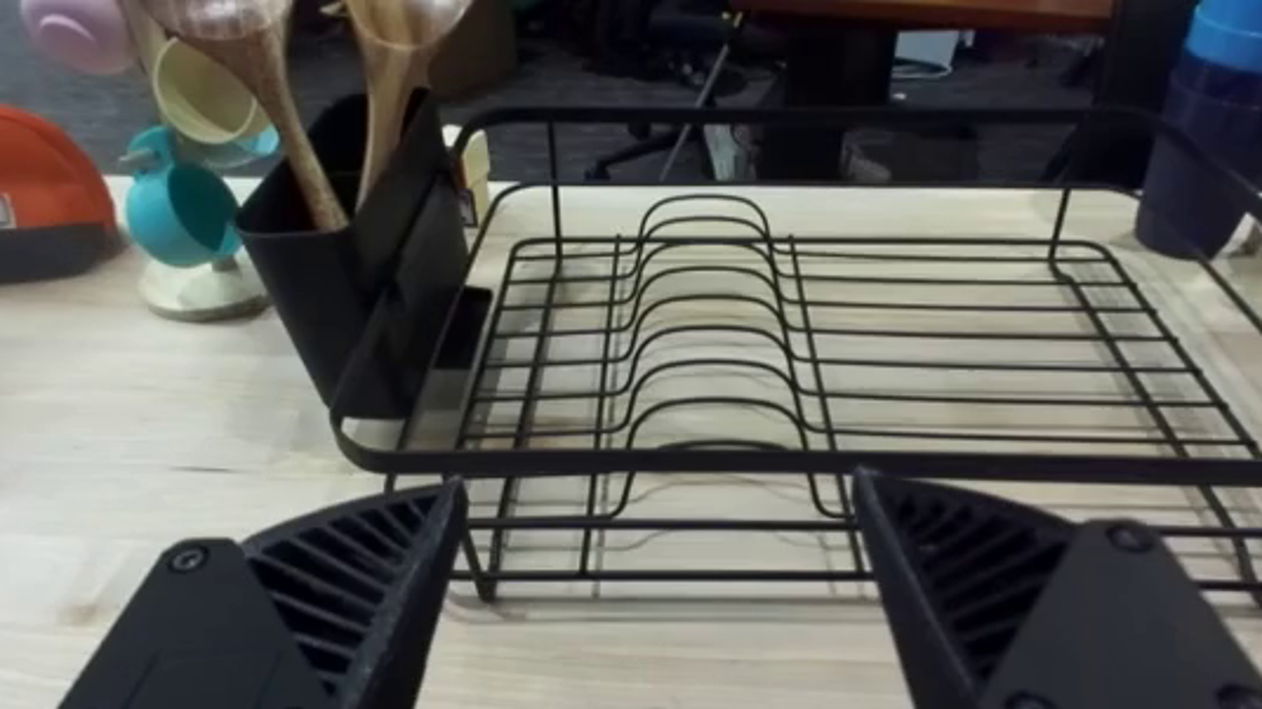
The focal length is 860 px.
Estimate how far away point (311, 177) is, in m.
0.377
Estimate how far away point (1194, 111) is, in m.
0.487
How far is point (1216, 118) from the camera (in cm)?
48.1
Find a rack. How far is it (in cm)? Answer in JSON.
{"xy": [719, 354], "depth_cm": 47.3}
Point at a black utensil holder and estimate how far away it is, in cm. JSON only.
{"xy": [373, 267], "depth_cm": 35.1}
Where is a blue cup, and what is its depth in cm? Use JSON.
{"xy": [1237, 48], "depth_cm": 45.5}
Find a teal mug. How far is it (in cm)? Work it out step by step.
Pixel: (180, 201)
Edge pixels: (124, 200), (233, 193)
Apparent size = sqrt((233 - 124)^2 + (200 - 193)^2) = 109 px
Actual size: about 5.7 cm
Distance from the camera = focal length * actual size / apparent size = 860 * 5.7 / 109 = 45.0 cm
